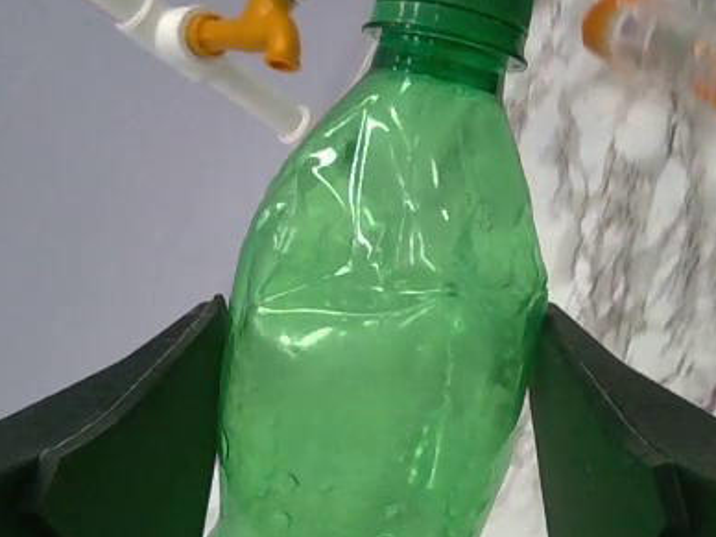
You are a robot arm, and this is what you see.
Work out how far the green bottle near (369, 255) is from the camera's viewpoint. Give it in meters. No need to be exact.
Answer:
It's about 0.12 meters away.
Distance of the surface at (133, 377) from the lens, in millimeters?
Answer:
Somewhere near 105 millimeters.
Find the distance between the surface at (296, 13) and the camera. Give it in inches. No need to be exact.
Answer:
The surface at (296, 13) sits about 31 inches away.
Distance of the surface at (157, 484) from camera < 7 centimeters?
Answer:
no
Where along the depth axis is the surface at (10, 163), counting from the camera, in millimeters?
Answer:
644 millimeters.
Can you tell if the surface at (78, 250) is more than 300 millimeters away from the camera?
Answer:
yes
